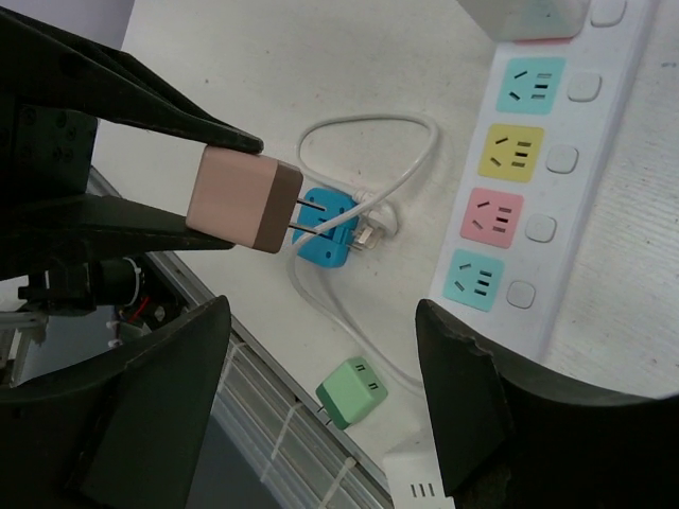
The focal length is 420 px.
**Question:** Ranking the objects by how close they appear to the image's bottom edge, closest first, does the power strip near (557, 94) rank above the plug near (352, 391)?
**Answer:** no

**Question:** Hauling the plug over to the power strip, which side of the plug is the trailing side, right or left?
**Answer:** left

**Question:** If a strip of tape covers one side edge of the picture far enough to hide the power strip but not the plug, which edge is it on: left or right?
**Answer:** right

